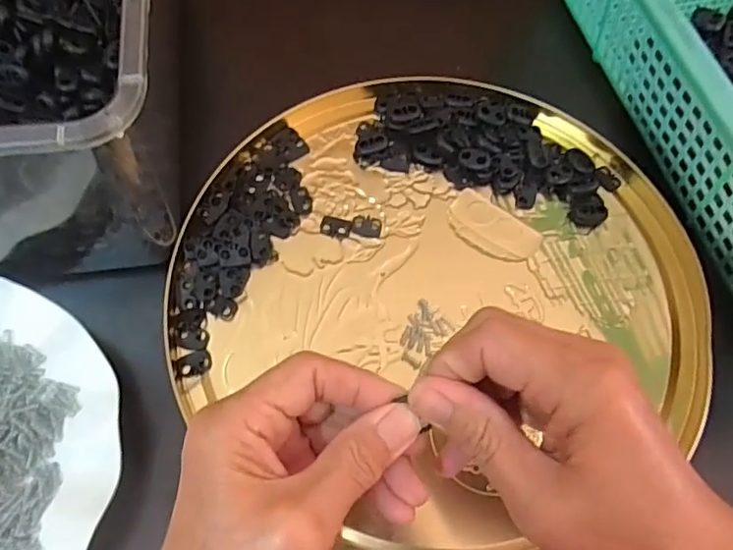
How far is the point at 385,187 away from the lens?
0.36 meters

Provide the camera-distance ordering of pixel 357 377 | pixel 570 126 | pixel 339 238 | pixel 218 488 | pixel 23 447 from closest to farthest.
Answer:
pixel 218 488, pixel 357 377, pixel 23 447, pixel 339 238, pixel 570 126

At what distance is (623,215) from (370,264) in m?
0.16

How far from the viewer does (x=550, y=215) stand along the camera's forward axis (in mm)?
352

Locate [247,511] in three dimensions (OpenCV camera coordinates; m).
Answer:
(-0.039, 0.077, 0.185)

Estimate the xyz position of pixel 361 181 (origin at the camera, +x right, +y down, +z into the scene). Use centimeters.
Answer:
(-0.3, -6.0, 36.1)

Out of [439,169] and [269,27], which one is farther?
[269,27]

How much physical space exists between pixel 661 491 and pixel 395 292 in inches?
6.82

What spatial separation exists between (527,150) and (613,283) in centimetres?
9.9

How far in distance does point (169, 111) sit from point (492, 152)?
8.50 inches

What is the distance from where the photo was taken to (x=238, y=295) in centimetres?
32.4

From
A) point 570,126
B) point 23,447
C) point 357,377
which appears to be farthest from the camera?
point 570,126

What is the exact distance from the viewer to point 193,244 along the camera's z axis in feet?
1.08

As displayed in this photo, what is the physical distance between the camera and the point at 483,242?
0.34 meters

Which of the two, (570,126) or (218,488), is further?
(570,126)

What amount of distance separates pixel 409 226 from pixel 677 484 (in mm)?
201

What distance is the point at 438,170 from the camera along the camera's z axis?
14.43 inches

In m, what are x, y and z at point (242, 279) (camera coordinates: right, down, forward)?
(-0.072, 0.003, 0.327)

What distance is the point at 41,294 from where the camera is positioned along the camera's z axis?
12.02 inches

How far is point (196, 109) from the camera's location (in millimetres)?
393

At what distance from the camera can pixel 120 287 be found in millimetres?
317

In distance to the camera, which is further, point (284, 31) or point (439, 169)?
point (284, 31)

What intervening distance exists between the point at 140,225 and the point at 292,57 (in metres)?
0.21
